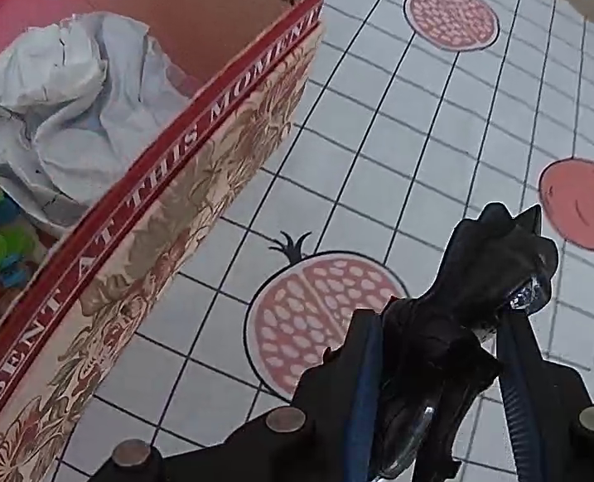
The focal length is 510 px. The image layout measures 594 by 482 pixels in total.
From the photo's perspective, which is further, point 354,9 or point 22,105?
point 354,9

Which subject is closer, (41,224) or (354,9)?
(41,224)

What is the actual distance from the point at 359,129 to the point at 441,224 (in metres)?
0.062

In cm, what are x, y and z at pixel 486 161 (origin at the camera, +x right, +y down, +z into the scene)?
(10.0, -4.2, 25.3)

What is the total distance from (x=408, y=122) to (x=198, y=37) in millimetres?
116

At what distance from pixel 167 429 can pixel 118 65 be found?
0.447ft

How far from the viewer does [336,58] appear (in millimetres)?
263

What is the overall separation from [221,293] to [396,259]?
78 millimetres

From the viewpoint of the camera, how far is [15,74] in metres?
0.149

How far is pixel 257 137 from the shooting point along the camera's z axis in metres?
0.189

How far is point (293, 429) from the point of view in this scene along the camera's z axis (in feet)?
0.249

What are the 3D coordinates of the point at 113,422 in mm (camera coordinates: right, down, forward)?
(-72, 68, 175)

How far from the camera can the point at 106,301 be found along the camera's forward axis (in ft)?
0.448

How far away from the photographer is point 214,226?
21.3cm

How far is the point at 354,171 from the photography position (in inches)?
9.31

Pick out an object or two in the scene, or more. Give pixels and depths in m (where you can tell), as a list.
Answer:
- black figurine (479, 288)
- pomegranate-print tablecloth (404, 89): 0.263 m
- gift box (122, 255): 0.129 m

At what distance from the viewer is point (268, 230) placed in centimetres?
21.7
